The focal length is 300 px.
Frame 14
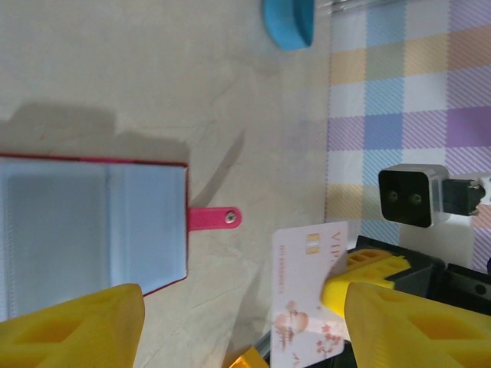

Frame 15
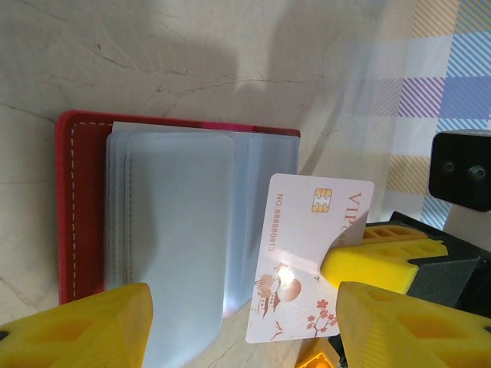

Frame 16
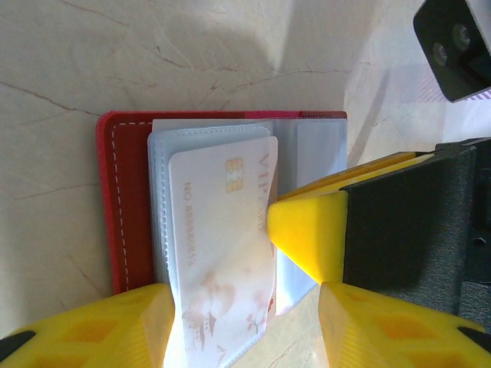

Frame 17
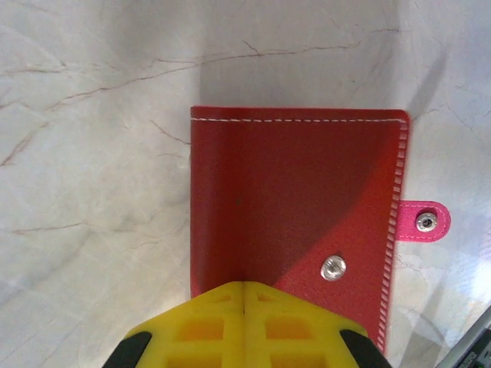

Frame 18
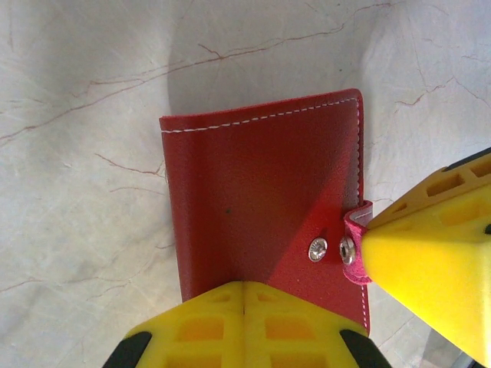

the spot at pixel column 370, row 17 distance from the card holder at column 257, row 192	0.100 m
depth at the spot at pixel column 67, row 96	0.069 m
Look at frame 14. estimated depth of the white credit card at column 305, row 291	0.172 m
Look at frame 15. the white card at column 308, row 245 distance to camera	0.142 m
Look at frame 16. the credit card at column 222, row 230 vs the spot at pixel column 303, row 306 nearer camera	the credit card at column 222, row 230
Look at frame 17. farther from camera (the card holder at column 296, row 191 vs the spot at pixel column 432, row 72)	the spot at pixel column 432, row 72
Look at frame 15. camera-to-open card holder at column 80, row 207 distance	0.084 m
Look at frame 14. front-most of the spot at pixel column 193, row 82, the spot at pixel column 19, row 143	the spot at pixel column 19, row 143
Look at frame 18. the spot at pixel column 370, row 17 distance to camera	0.129 m
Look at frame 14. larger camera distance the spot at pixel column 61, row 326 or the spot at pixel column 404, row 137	the spot at pixel column 404, row 137
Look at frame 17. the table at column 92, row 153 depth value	0.078 m
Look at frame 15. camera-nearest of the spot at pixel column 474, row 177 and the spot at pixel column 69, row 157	the spot at pixel column 69, row 157
